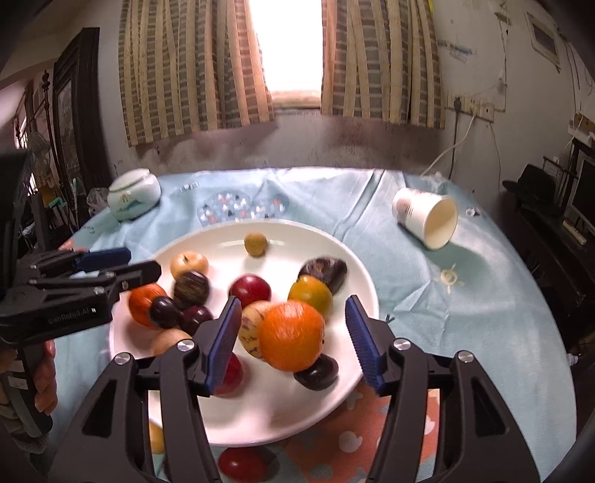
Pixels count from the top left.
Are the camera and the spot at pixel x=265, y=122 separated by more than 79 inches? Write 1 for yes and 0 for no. 0
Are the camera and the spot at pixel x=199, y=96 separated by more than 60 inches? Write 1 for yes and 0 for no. 0
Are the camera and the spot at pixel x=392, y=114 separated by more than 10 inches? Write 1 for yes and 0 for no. 1
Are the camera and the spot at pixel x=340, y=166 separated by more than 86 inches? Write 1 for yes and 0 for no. 0
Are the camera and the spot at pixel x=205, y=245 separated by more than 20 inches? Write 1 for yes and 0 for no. 0
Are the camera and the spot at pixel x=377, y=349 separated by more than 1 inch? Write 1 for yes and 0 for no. 1
